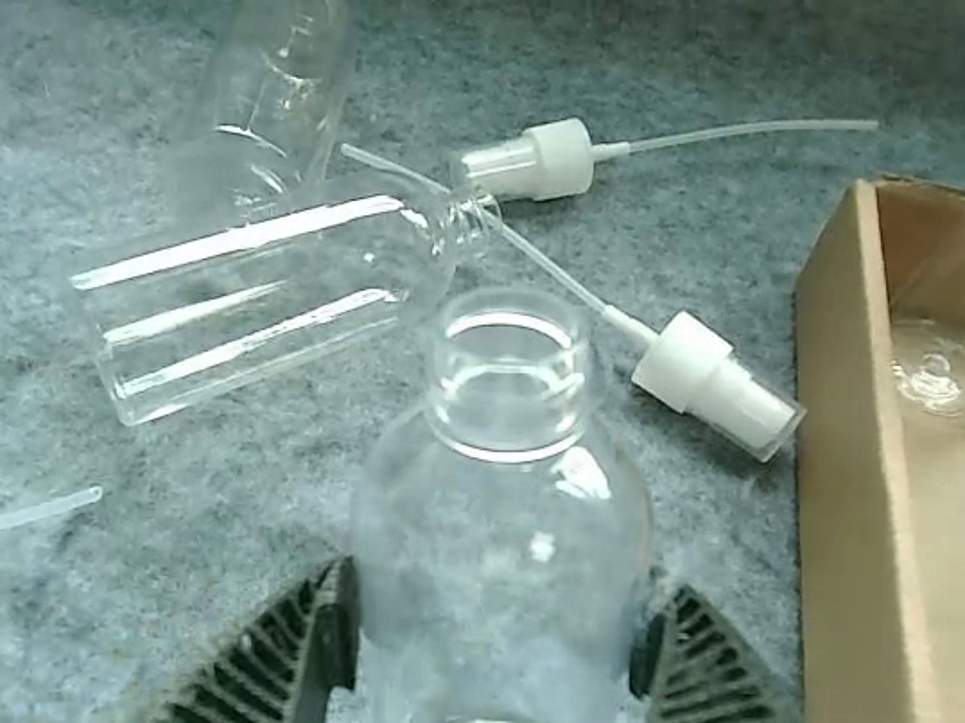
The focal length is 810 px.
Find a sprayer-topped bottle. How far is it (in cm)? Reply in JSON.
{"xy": [257, 130], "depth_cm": 27.4}
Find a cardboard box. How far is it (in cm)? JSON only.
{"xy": [899, 494], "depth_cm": 17.0}
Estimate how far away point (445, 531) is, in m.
0.112
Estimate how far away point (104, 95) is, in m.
0.275
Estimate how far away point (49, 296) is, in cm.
22.7
